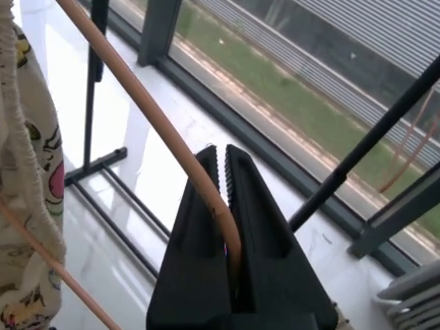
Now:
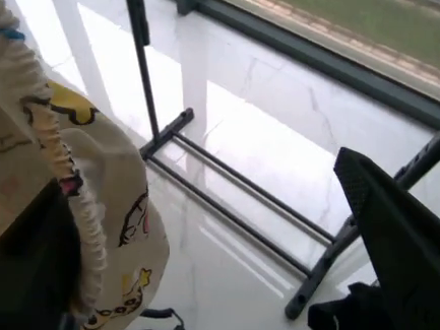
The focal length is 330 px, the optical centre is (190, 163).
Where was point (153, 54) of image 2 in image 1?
[105, 91]
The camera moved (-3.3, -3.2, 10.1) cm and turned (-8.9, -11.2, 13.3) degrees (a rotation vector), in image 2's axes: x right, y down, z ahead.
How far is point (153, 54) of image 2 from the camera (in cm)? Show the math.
Match in image 1: (105, 91)
Lens distortion: small
Corrected for the turn = (105, 91) rotated by (8.9, 11.2, -13.3) degrees = (149, 54)
Disparity in x = 149 - 153 = -4 px, too small to triangulate
Depth by eye ≈ 151.4 cm
